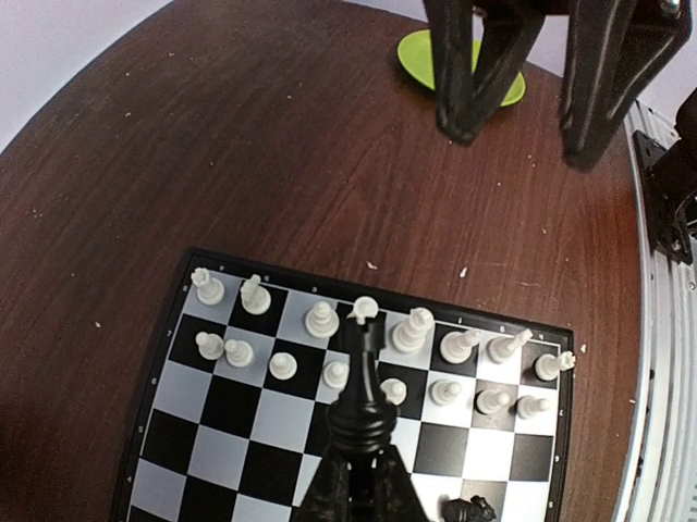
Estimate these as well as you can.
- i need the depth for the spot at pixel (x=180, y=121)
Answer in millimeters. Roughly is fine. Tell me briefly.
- About 304 mm.
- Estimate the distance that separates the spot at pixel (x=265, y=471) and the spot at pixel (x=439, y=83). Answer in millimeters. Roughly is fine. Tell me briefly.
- Straight line: 202 mm.
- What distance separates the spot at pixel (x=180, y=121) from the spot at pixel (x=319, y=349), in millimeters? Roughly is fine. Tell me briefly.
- roughly 258 mm
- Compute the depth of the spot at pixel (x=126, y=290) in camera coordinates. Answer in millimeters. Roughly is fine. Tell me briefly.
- About 232 mm from the camera.
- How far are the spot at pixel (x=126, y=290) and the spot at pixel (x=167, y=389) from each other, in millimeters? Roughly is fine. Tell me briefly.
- ~88 mm
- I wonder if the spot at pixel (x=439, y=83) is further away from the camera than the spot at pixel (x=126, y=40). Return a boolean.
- False
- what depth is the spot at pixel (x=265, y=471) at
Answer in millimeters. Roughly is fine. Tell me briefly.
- It's roughly 181 mm from the lens.
